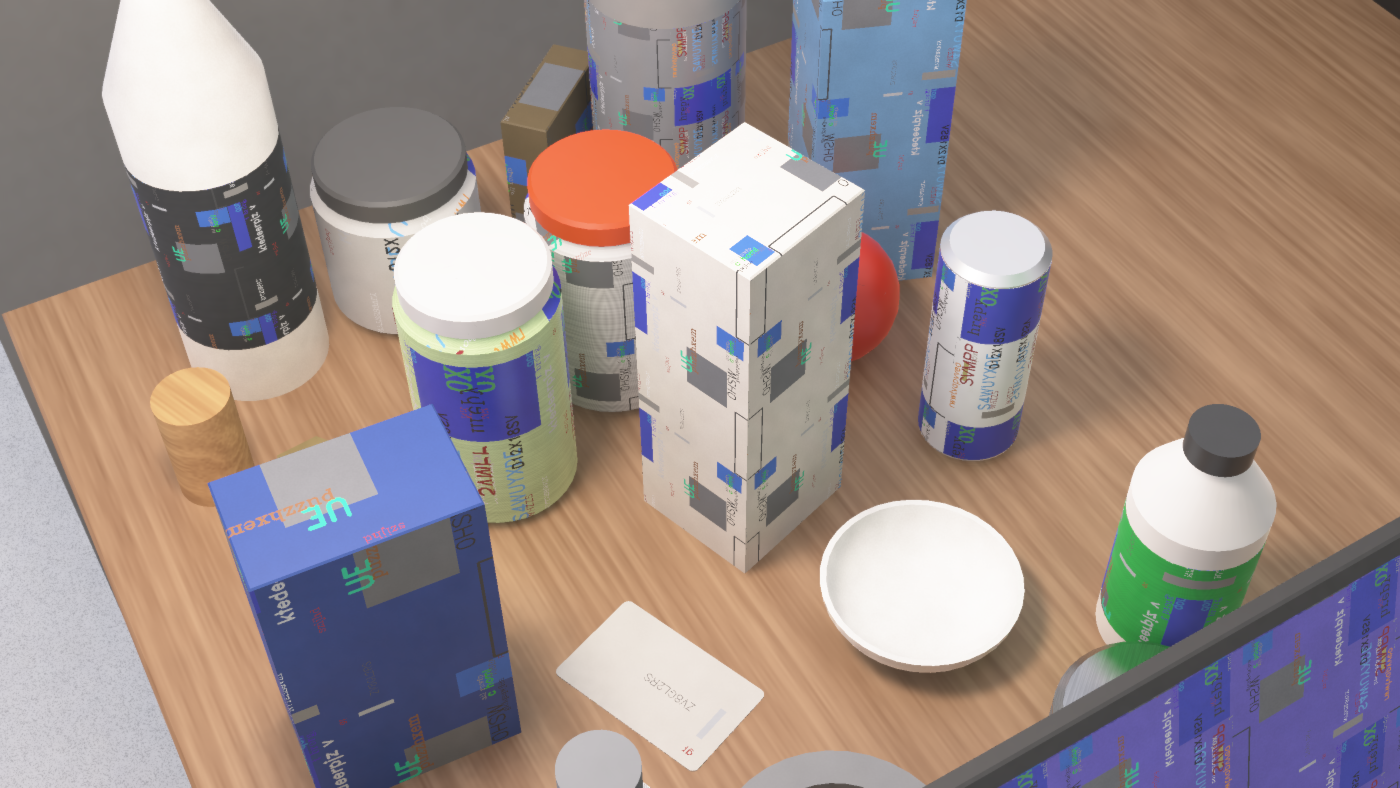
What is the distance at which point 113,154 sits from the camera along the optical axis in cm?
111.1

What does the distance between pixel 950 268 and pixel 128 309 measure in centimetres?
47.5

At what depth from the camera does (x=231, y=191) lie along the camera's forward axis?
833 mm

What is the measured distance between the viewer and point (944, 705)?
0.805m

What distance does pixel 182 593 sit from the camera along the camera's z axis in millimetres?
851

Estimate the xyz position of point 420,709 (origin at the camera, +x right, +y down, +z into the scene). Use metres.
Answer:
(-0.121, 0.136, 0.747)

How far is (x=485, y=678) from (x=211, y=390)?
0.220 m

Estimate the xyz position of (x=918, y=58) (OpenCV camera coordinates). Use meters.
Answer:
(0.111, -0.170, 0.877)

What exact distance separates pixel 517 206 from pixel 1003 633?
38.9 centimetres

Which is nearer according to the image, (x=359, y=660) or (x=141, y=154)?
(x=359, y=660)

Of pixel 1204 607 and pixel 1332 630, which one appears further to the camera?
pixel 1204 607

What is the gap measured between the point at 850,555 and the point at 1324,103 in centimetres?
48.8

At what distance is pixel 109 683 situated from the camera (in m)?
1.703

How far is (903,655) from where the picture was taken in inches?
32.16

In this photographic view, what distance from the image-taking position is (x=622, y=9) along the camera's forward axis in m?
0.898

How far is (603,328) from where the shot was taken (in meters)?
0.874

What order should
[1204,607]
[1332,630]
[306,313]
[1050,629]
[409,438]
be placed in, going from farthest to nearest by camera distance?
1. [306,313]
2. [1050,629]
3. [1204,607]
4. [409,438]
5. [1332,630]
